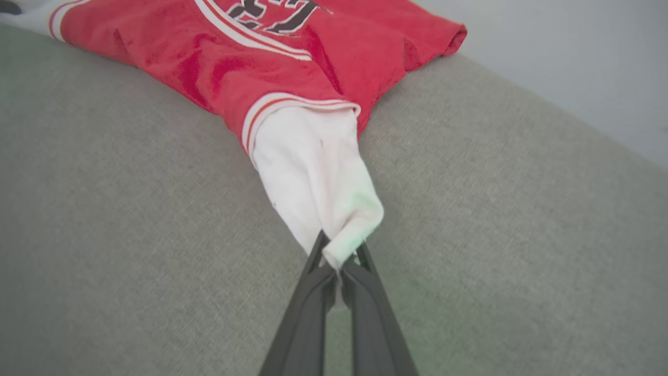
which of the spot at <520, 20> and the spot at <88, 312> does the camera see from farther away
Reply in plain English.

That would be the spot at <520, 20>.

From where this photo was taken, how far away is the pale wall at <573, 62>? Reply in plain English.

It's 13.0 inches away.

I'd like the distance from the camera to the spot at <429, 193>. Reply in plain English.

It's about 7.5 inches away.

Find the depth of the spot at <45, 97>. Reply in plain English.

The camera is 9.2 inches from the spot at <45, 97>.

